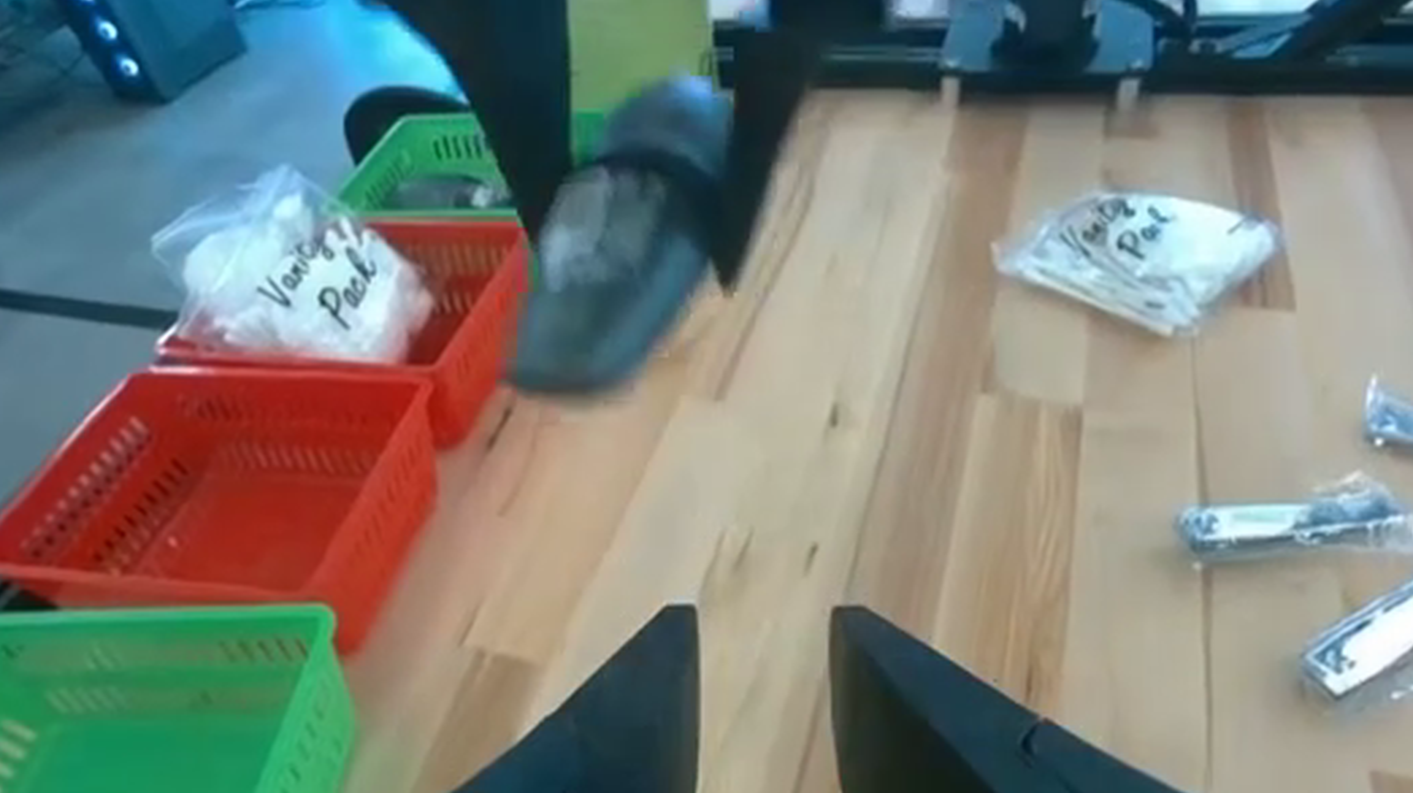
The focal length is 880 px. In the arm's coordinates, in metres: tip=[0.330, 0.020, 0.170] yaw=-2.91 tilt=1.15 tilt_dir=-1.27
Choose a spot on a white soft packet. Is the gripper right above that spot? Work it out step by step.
White soft packet: pixel (290, 266)
Where the gripper would land: below the image
Gap right in the image ≈ -0.215 m
Gap up in the image ≈ 0.294 m
Image right, in the arm's axes = (cos(yaw), sin(yaw)) = (cos(-2.91), sin(-2.91)) = (-0.973, -0.230)
Image up, in the arm's axes = (-sin(yaw), cos(yaw)) = (0.230, -0.973)
Move = gap right × image right + gap up × image up = -0.215 × (-0.973, -0.230) + 0.294 × (0.230, -0.973) = (0.277, -0.237) m
New position = tip + move = (0.330, 0.020) + (0.277, -0.237) = (0.607, -0.217) m
Length of the move = √(0.277² + (-0.237)²) = 0.365 m
Lined up (within 0.02 m)? 0.365 ≥ 0.02, so no
